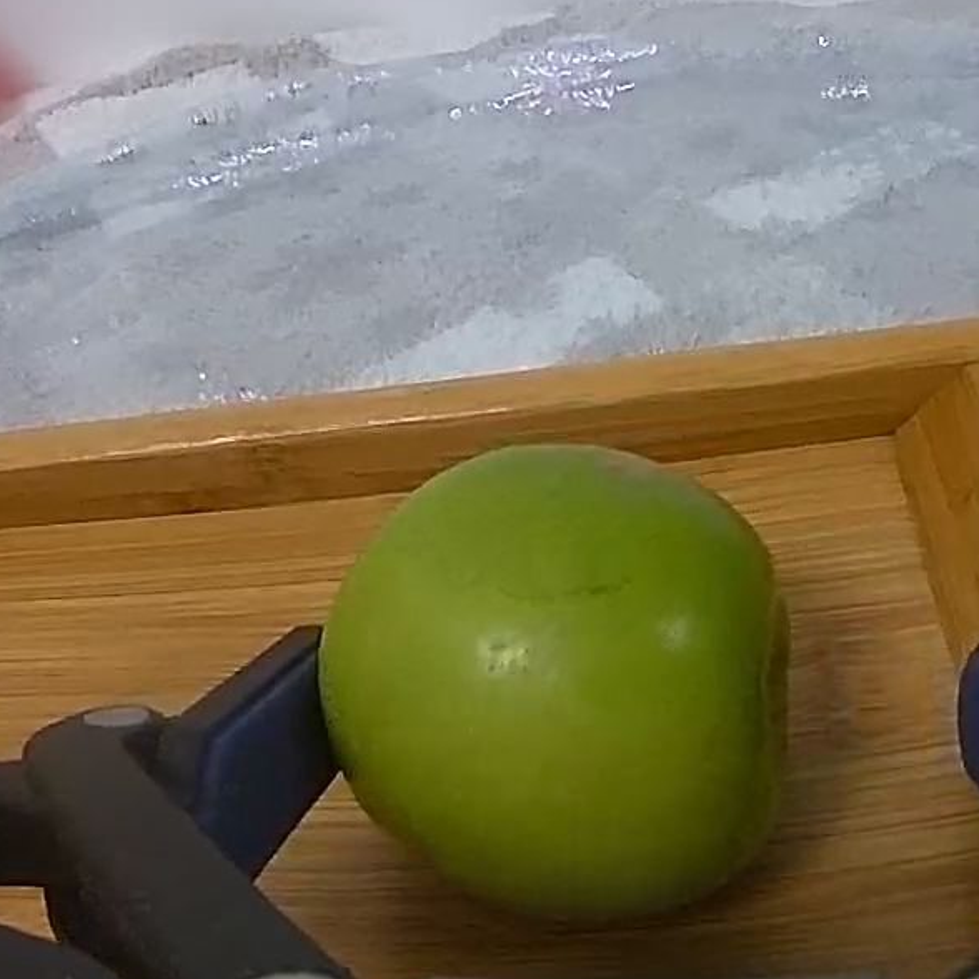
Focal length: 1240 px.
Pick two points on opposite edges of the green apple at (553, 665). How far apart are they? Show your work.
Physical size ≈ 4.9 cm
Edge pixels: (549, 917), (558, 444)
Size in the image = √((558 − 549)² + (917 − 444)²) = 473 px
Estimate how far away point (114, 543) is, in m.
0.215
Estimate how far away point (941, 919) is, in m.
0.143
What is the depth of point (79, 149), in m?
0.434
